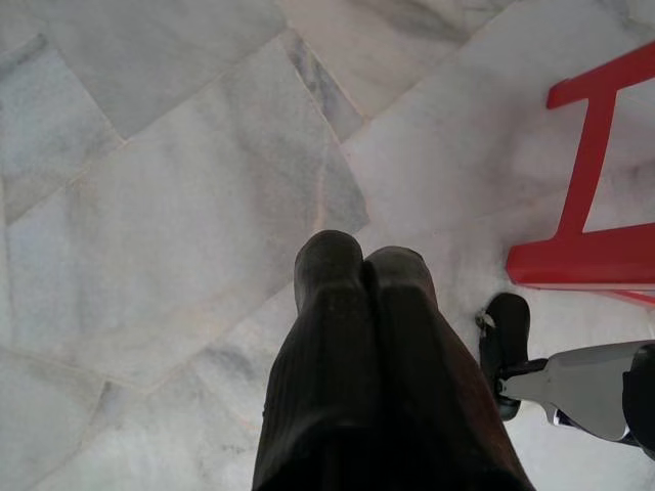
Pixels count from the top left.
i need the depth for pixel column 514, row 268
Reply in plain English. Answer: Roughly 63.9 cm.
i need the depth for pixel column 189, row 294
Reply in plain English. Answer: Roughly 63.1 cm.
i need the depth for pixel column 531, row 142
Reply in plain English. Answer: Roughly 66.3 cm.
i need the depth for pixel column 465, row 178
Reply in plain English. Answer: Roughly 65.6 cm.
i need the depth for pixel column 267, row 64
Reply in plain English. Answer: Roughly 65.1 cm.
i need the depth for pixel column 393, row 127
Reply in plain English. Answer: Roughly 65.5 cm.
